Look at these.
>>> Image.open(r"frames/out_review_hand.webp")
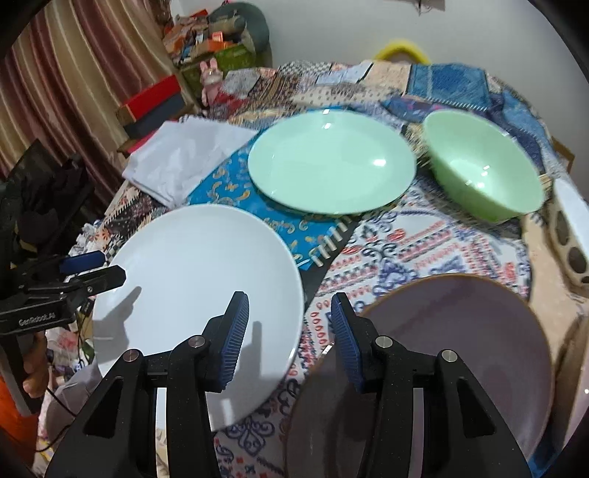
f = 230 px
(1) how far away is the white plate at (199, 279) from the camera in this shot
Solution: Measured from the camera, the white plate at (199, 279) is 0.178 meters away.
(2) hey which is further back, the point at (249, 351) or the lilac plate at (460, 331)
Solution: Of the point at (249, 351) and the lilac plate at (460, 331), the one with the larger depth is the point at (249, 351).
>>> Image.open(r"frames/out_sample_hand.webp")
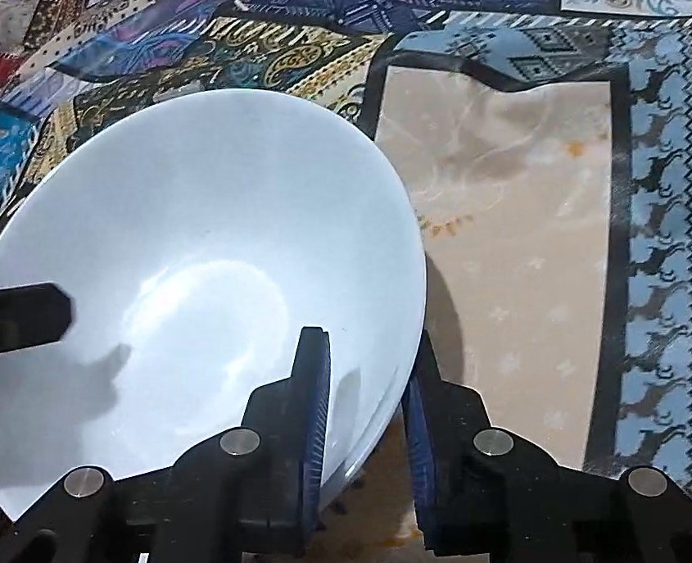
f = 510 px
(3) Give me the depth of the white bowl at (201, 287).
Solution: In camera coordinates, the white bowl at (201, 287) has a depth of 0.171 meters.
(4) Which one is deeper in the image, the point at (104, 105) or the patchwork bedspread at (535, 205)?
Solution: Between the patchwork bedspread at (535, 205) and the point at (104, 105), the object deeper in the scene is the point at (104, 105).
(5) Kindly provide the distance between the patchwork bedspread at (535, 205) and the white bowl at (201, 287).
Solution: The estimated distance from the white bowl at (201, 287) to the patchwork bedspread at (535, 205) is 0.118 meters.
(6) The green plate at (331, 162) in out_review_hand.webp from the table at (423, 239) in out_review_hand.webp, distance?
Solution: The vector from the green plate at (331, 162) in out_review_hand.webp to the table at (423, 239) in out_review_hand.webp has a length of 0.131 meters.
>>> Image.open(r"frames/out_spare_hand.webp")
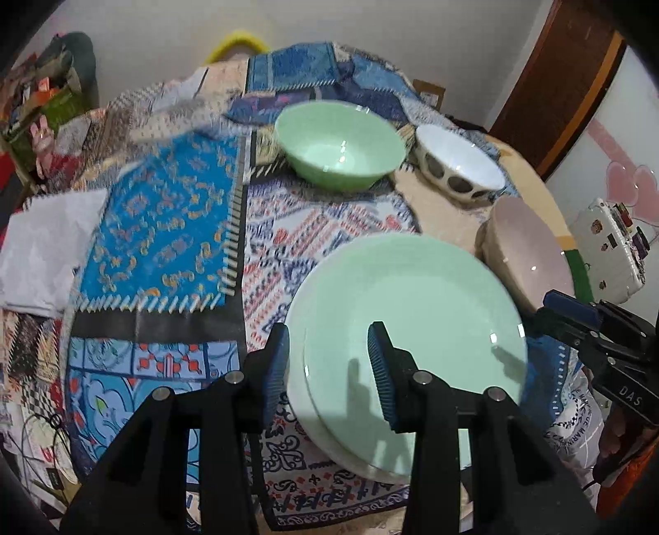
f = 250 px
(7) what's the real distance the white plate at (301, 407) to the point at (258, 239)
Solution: Going straight from the white plate at (301, 407) to the point at (258, 239) covers 0.152 meters.
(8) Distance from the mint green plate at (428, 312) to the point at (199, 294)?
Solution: The estimated distance from the mint green plate at (428, 312) to the point at (199, 294) is 0.184 meters.
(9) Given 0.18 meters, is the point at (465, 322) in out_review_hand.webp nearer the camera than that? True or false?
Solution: True.
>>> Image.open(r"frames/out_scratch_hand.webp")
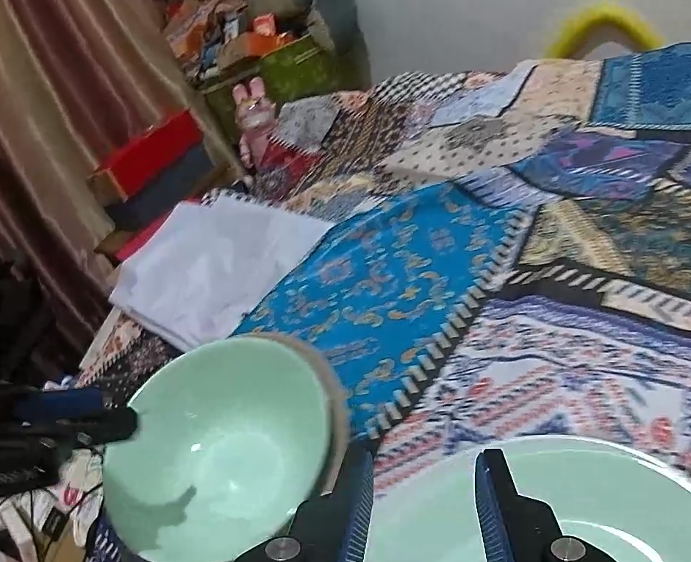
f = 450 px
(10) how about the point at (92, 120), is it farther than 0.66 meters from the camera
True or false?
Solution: True.
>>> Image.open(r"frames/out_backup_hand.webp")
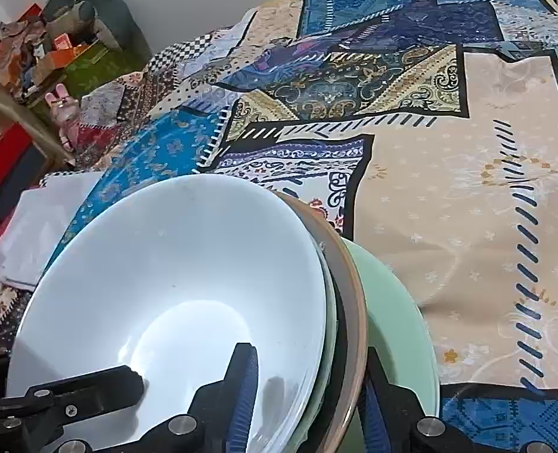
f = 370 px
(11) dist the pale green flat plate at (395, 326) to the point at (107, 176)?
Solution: The Euclidean distance from the pale green flat plate at (395, 326) to the point at (107, 176) measures 0.390 meters.
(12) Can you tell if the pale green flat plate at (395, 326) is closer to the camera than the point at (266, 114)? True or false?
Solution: True.
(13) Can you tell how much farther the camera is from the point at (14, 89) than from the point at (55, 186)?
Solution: The camera's distance to the point at (14, 89) is greater than its distance to the point at (55, 186) by 0.613 meters.
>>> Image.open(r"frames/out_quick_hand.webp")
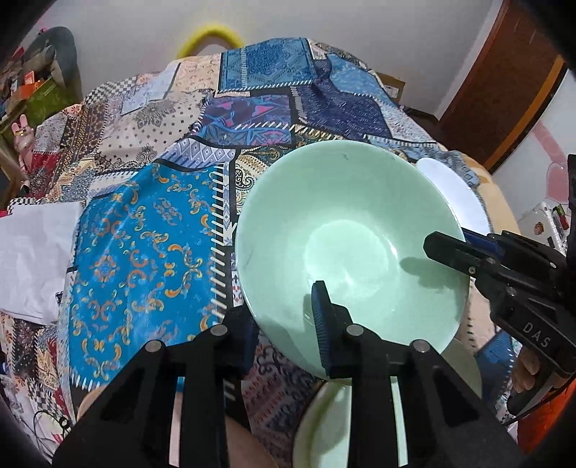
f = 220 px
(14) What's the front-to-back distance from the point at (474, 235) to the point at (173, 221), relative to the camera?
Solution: The depth gap between the point at (474, 235) and the farther point at (173, 221) is 0.090 meters.
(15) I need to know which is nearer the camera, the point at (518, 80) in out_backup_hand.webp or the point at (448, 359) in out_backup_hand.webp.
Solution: For the point at (518, 80) in out_backup_hand.webp versus the point at (448, 359) in out_backup_hand.webp, closer to the camera is the point at (448, 359) in out_backup_hand.webp.
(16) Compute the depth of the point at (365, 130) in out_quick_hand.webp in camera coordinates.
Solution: The depth of the point at (365, 130) in out_quick_hand.webp is 0.372 meters.
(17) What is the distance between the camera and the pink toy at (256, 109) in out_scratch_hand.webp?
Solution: The distance from the camera to the pink toy at (256, 109) in out_scratch_hand.webp is 1.006 meters.
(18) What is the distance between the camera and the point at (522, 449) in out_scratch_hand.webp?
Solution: In camera coordinates, the point at (522, 449) in out_scratch_hand.webp has a depth of 0.182 meters.
